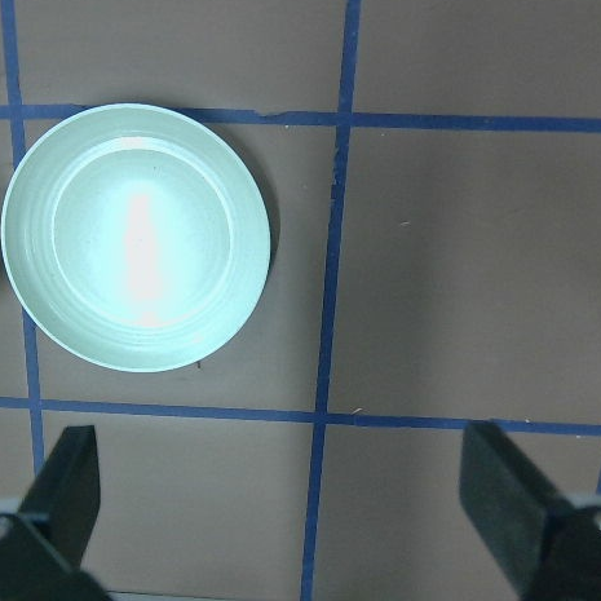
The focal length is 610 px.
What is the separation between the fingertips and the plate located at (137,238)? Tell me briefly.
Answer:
Measured from the fingertips, the plate located at (137,238) is 320 millimetres away.
